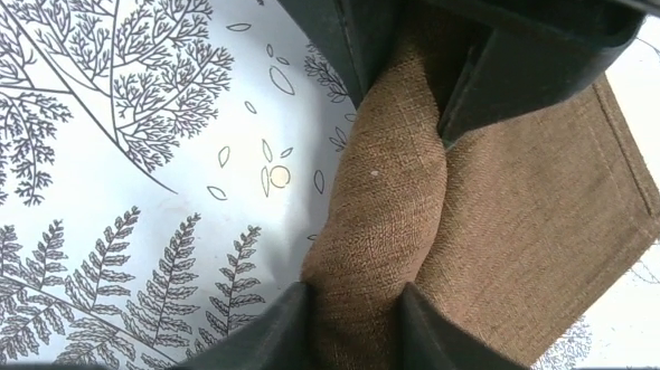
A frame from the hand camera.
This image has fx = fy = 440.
**How far left or right should I steer the arm to line up with the cloth near column 515, row 228? I need it in cm.**
6.9 cm right, approximately.

**How far does the hand have to reach forward to get level with the cloth near column 515, row 228? I need it in cm.**
4.3 cm ahead.

